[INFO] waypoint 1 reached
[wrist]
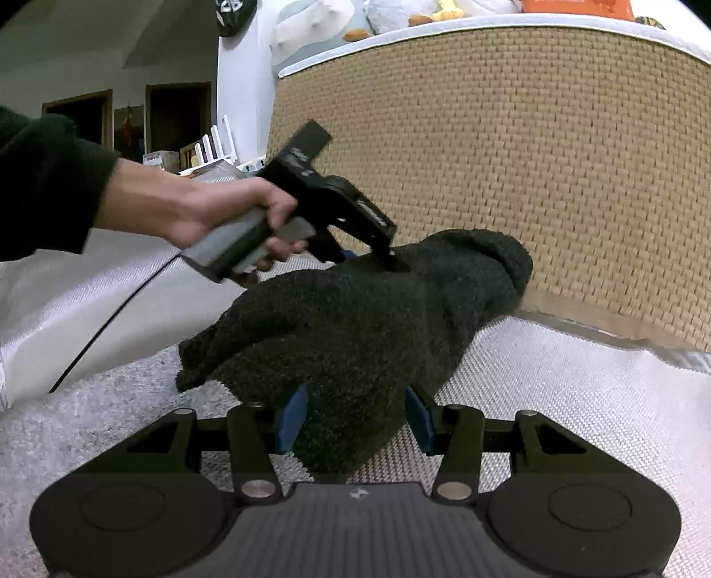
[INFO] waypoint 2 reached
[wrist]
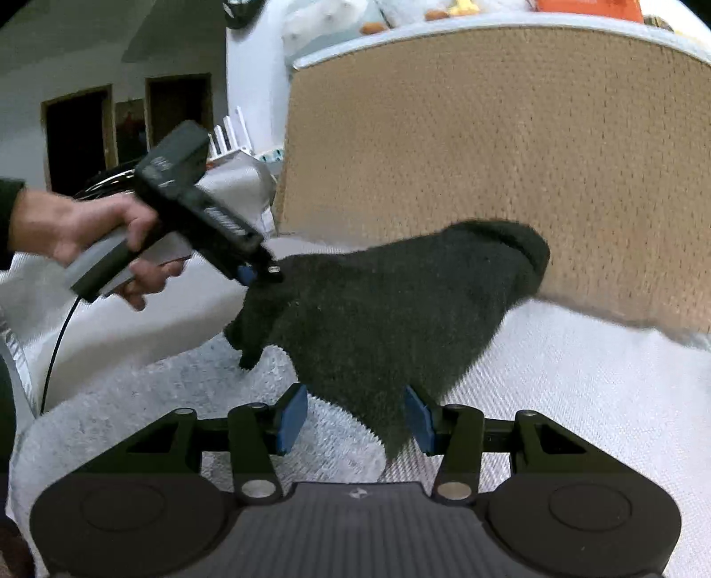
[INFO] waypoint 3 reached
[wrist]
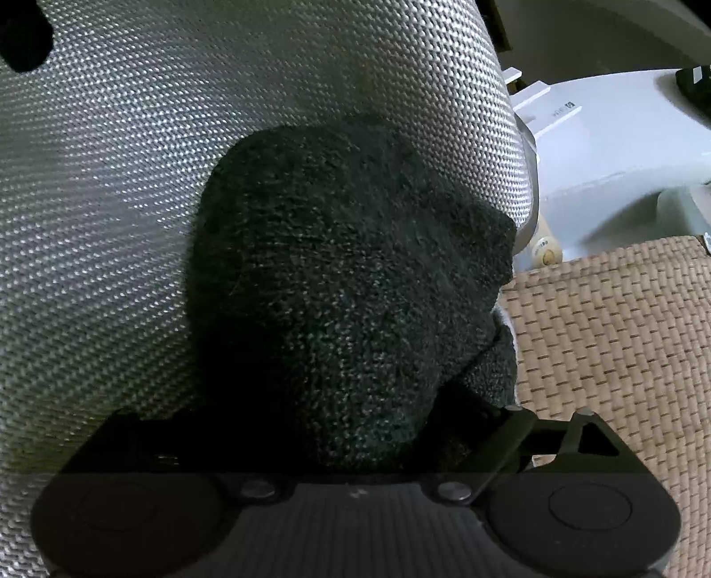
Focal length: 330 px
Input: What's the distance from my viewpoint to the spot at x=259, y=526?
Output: 4.4 cm
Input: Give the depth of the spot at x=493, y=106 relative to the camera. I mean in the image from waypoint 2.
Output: 37.9 cm
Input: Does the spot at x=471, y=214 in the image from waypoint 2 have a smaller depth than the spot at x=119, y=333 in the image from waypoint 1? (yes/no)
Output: no
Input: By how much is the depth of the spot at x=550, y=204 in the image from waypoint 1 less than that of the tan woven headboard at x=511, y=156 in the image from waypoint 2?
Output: 5.1 cm
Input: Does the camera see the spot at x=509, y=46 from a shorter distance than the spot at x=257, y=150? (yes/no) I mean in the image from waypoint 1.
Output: yes
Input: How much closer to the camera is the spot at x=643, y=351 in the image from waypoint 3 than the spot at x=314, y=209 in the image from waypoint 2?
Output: 47.2 cm
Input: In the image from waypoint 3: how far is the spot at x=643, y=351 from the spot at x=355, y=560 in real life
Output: 26.9 cm
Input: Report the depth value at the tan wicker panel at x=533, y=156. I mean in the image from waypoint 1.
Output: 33.5 cm
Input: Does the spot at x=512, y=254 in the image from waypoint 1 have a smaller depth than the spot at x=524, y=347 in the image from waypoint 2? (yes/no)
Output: no
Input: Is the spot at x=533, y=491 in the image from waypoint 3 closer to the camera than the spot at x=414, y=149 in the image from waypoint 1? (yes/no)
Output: yes
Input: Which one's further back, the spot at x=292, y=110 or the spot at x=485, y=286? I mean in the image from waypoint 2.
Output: the spot at x=292, y=110
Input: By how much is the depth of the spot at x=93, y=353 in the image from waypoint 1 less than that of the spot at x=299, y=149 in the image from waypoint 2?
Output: 36.0 cm
